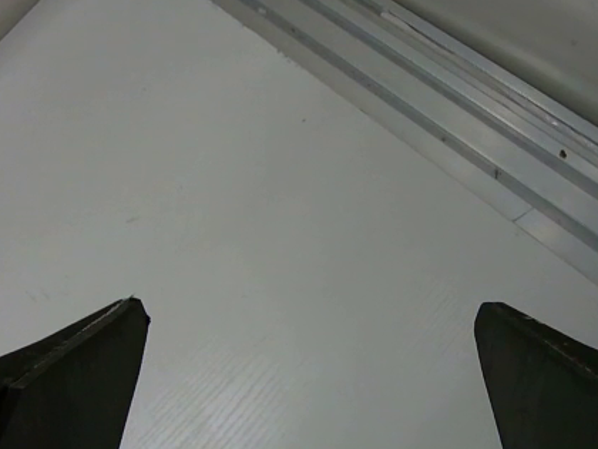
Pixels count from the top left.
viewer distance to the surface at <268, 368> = 376 millimeters
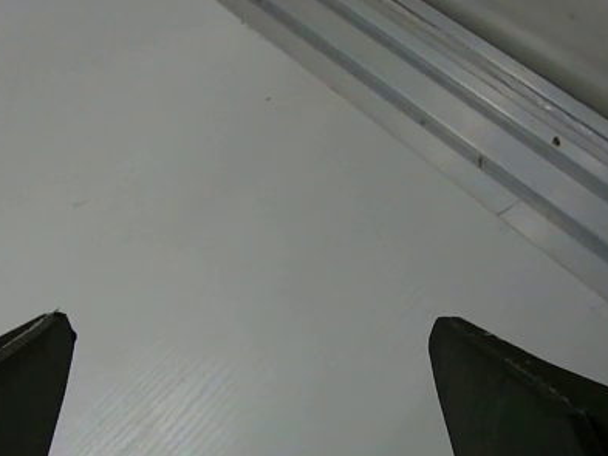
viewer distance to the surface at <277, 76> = 424 millimeters
